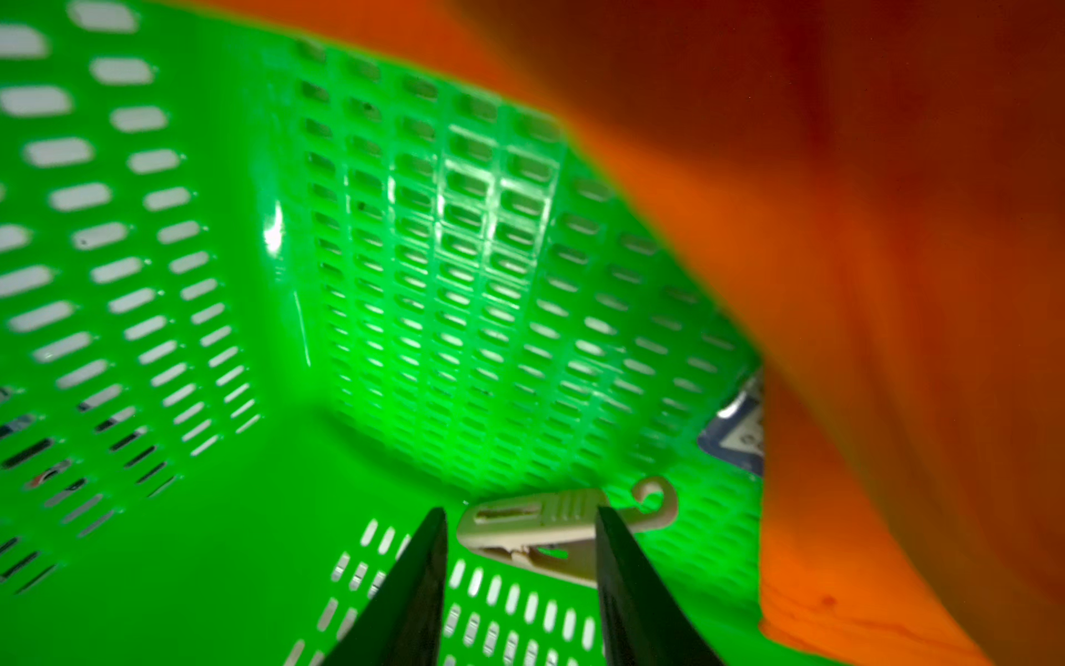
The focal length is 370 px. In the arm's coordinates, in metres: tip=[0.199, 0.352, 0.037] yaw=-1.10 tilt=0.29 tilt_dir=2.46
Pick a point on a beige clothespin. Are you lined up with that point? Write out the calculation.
Beige clothespin: at (536, 520)
Spot straight below the gripper: (543, 453)
Error right in the image ≈ 0.000 m
Error up in the image ≈ -0.017 m
Image right, in the arm's axes = (cos(yaw), sin(yaw)) = (cos(-1.10), sin(-1.10)) = (0.454, -0.891)
Image up, in the arm's axes = (-sin(yaw), cos(yaw)) = (0.891, 0.454)
Move = error right × image right + error up × image up = 0.000 × (0.454, -0.891) + (-0.017) × (0.891, 0.454) = (-0.015, -0.008) m
Target = tip + move = (0.199, 0.352) + (-0.015, -0.008) = (0.184, 0.344) m
Distance to move = √((-0.015)² + (-0.008)²) = 0.017 m
Lined up (within 0.02 m)? 0.017 < 0.02, so yes
